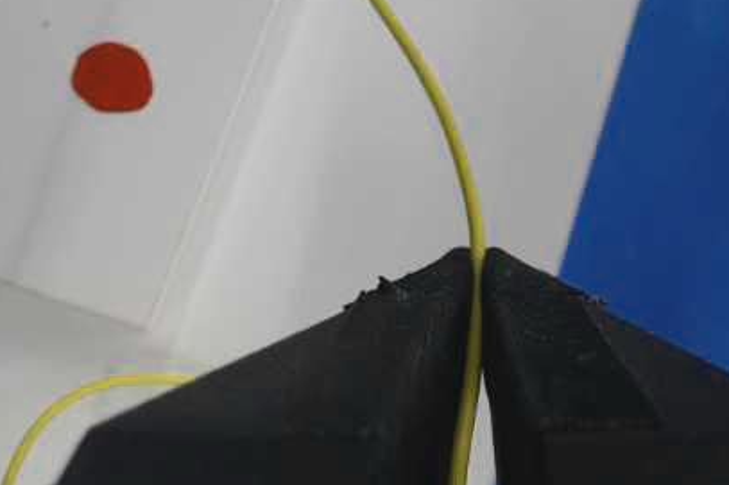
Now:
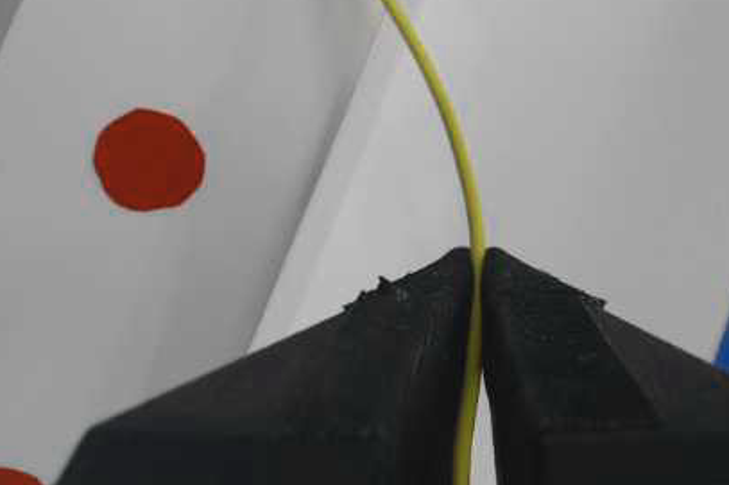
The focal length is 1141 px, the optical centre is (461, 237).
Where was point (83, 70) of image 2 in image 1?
out of view
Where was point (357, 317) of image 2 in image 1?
on the gripper
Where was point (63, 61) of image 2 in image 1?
out of view
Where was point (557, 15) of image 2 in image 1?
out of view
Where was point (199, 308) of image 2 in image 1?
out of view
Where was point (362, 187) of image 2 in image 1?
out of view
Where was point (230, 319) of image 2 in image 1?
out of view
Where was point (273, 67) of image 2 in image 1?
out of view
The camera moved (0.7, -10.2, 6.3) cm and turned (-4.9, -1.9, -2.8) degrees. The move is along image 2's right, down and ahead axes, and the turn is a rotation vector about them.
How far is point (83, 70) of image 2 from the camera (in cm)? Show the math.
Same point in image 1: out of view, so can't triangulate
Depth by eye ≈ 17.9 cm
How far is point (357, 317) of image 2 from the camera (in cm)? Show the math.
Same point in image 1: it moves with the camera, so can't triangulate
Depth by eye ≈ 11.8 cm
